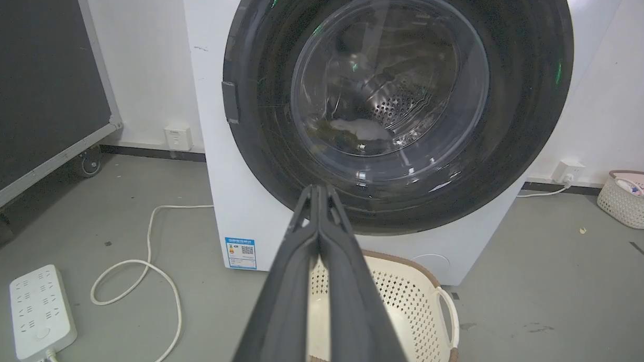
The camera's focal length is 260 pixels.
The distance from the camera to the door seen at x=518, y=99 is 363 millimeters.
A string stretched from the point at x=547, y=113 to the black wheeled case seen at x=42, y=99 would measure 1210 millimeters.
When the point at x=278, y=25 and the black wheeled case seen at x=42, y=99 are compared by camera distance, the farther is the black wheeled case seen at x=42, y=99.
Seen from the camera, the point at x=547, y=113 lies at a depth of 356 millimeters.
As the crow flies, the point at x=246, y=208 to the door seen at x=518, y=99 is 514 millimeters.
